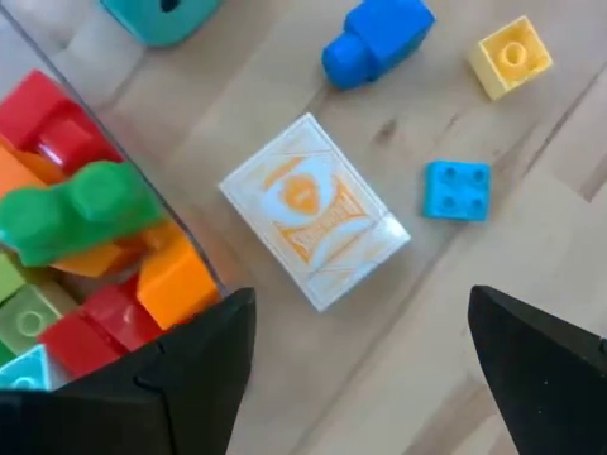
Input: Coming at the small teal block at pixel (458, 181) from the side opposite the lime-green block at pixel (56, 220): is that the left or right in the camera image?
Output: Right.
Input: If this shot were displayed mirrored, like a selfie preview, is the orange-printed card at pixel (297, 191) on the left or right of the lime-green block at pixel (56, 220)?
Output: Left.
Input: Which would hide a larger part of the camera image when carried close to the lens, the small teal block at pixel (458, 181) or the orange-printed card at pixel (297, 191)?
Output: The orange-printed card.
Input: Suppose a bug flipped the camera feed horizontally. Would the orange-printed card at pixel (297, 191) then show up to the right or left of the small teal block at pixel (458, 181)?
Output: Right.
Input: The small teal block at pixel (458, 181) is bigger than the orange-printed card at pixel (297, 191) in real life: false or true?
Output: False.
